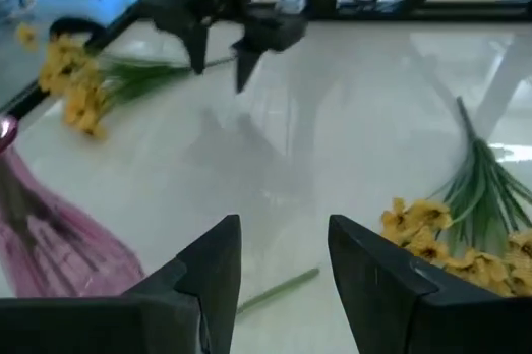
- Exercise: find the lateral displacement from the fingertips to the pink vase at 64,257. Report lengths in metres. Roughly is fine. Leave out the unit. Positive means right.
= -0.11
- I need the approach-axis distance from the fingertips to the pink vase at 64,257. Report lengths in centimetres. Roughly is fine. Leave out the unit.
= 4
